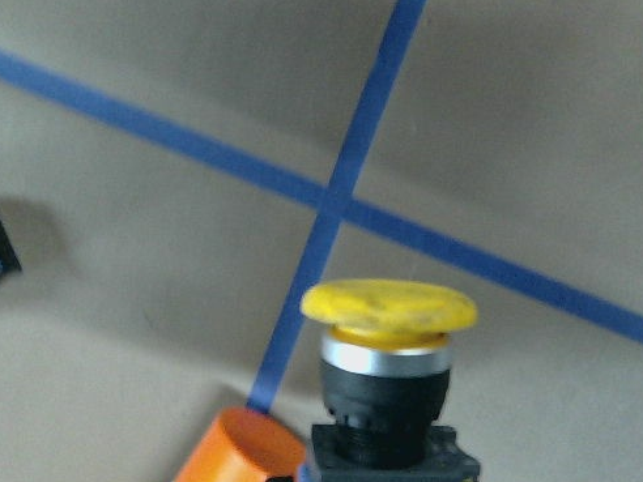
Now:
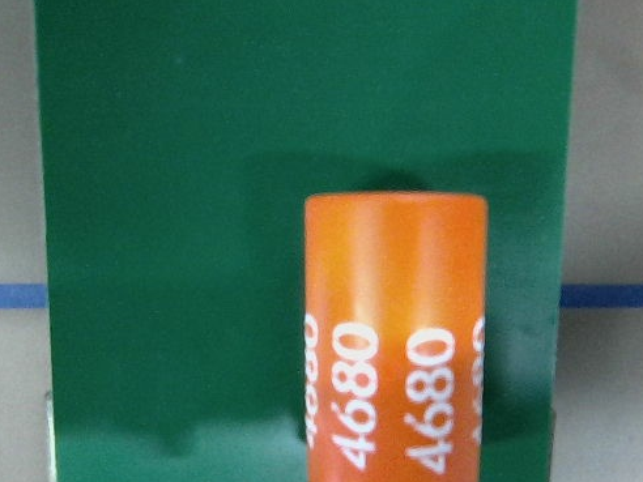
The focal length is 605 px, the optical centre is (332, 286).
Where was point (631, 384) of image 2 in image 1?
out of view
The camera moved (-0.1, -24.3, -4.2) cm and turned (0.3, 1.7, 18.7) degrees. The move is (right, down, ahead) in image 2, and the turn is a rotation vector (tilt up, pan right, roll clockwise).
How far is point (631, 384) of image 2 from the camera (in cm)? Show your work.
Match in image 1: out of view, so can't triangulate
Depth by eye ≈ 26.5 cm
